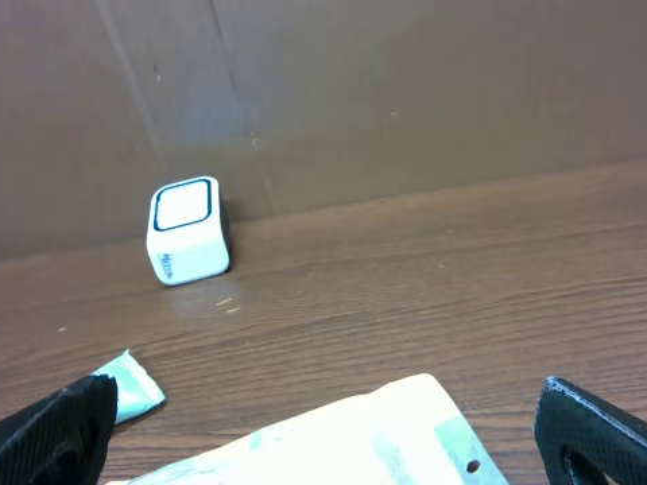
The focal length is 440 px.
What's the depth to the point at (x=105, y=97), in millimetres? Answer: 591 mm
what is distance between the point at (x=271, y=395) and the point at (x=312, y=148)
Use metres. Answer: 0.359 m
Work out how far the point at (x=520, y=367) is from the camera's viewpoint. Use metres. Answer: 0.308 m
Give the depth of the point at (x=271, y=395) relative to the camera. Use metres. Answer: 0.335 m
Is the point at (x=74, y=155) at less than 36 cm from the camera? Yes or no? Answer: No
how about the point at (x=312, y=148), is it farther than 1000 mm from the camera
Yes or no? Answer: No
